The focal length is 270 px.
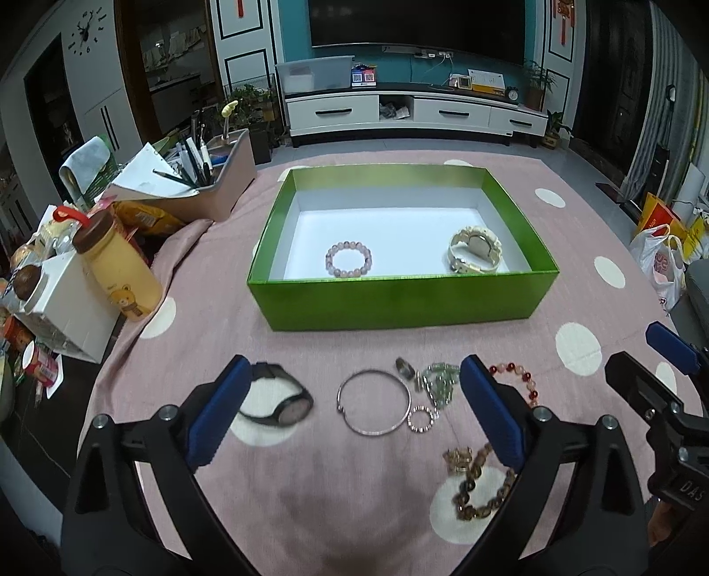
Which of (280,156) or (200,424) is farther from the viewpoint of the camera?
(280,156)

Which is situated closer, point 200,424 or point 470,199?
point 200,424

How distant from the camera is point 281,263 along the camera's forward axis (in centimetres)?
29.5

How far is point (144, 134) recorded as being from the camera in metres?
1.599

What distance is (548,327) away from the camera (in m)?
0.239

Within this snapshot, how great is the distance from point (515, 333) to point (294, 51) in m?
2.117

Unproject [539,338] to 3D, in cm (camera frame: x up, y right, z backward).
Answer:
(-6.0, 19.3, -23.3)

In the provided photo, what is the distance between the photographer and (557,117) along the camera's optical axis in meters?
1.635

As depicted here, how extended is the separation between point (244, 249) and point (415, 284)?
0.246 meters

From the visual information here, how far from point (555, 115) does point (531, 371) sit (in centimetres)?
270.5

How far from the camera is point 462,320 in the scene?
0.245 meters

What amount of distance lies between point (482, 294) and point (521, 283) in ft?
0.122

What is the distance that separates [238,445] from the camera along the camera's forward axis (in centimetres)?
18.2

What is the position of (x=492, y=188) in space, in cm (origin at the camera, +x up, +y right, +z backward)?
(12.2, 18.4, -31.5)

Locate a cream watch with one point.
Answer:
(474, 251)

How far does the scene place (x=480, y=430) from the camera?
0.183 meters

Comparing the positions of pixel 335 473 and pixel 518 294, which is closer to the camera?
pixel 335 473

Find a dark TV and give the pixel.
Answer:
[416,22]

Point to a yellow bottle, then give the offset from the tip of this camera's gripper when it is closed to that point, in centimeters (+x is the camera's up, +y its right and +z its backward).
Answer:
(120, 274), offset (4.2, -26.9, -9.6)

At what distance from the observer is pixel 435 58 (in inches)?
57.36

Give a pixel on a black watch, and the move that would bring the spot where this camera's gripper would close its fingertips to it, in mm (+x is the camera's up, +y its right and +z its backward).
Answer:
(286, 404), offset (-55, -49, -49)

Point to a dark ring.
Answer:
(405, 367)

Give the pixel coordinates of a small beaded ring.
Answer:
[423, 419]
